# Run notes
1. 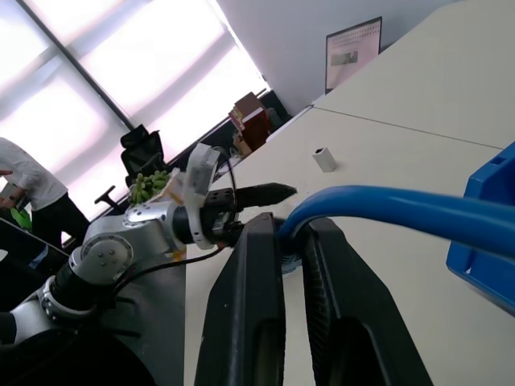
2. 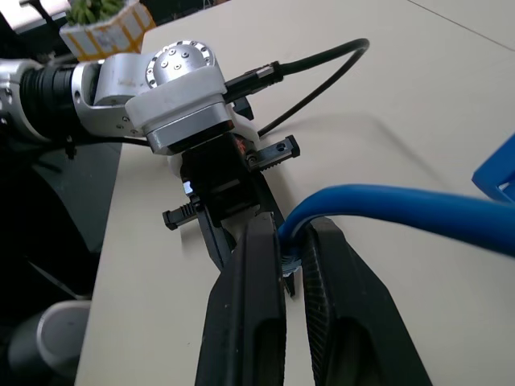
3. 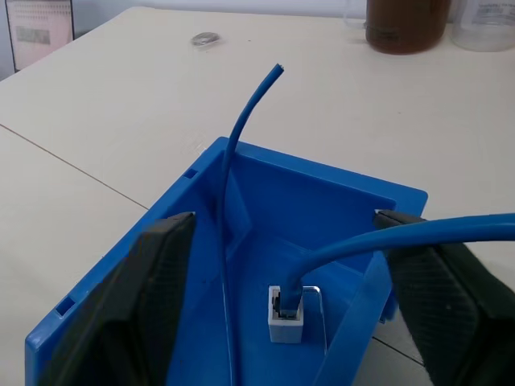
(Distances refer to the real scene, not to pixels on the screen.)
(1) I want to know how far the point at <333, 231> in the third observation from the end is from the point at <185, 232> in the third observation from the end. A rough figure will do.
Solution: 30 cm
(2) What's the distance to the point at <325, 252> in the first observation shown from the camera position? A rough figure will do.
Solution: 7 cm
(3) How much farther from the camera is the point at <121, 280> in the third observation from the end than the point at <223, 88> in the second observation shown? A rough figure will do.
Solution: 22 cm
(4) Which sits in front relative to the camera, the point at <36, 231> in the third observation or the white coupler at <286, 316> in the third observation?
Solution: The white coupler at <286, 316> in the third observation
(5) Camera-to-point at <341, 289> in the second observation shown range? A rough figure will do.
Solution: 6 cm
